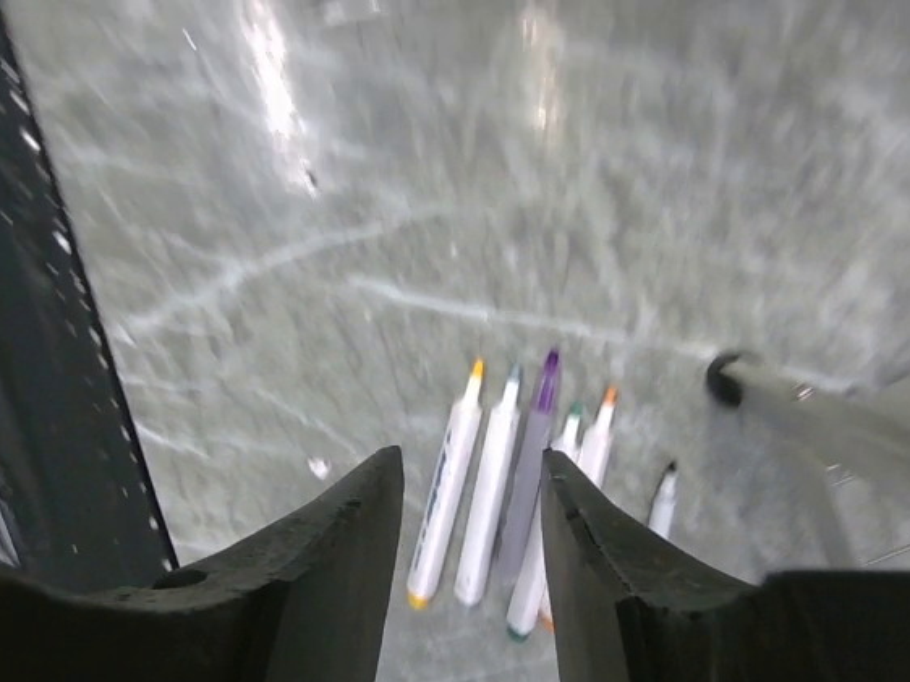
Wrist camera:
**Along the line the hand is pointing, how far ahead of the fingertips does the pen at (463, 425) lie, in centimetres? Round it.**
Around 7 cm.

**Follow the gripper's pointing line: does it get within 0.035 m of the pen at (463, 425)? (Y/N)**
N.

